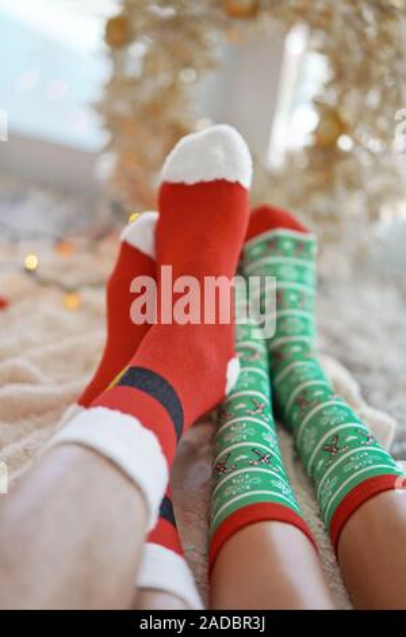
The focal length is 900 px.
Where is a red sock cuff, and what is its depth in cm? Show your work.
Pixel: (252, 519)
Opposite edges: (211, 538), (295, 512)
Size in the image = sqrt((295 - 211)^2 + (538 - 512)^2) = 88 px
True size ≈ 7.0 cm
Distance from the camera = focal length * true size / size in the image = 900 * 7.0 / 88 = 71.6 cm
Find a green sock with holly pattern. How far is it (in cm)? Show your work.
Pixel: (249, 451)
Opposite edges: (211, 565), (252, 324)
Size in the image = sqrt((252 - 211)^2 + (565 - 324)^2) = 244 px
True size ≈ 21.6 cm
Distance from the camera = focal length * true size / size in the image = 900 * 21.6 / 244 = 79.7 cm
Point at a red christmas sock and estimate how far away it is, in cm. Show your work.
Pixel: (179, 346)
Opposite edges: (152, 525), (228, 126)
Size in the image = sqrt((228 - 152)^2 + (525 - 126)^2) = 406 px
True size ≈ 37.9 cm
Distance from the camera = focal length * true size / size in the image = 900 * 37.9 / 406 = 84.0 cm
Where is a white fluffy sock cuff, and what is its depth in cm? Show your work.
Pixel: (122, 450)
Opposite edges: (79, 414), (165, 487)
Size in the image = sqrt((165 - 79)^2 + (487 - 414)^2) = 113 px
True size ≈ 8.4 cm
Distance from the camera = focal length * true size / size in the image = 900 * 8.4 / 113 = 66.9 cm
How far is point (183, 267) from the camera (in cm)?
91.4
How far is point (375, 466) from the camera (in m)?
0.77
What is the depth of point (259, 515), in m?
0.71
